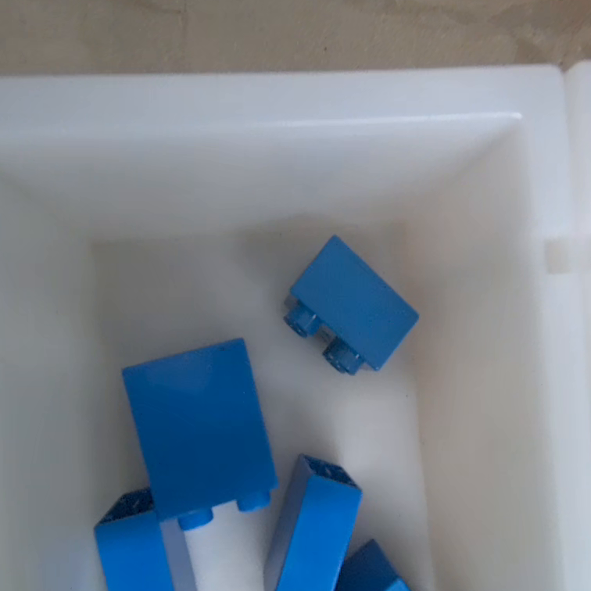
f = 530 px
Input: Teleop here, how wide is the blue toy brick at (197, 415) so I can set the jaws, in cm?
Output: 3.1
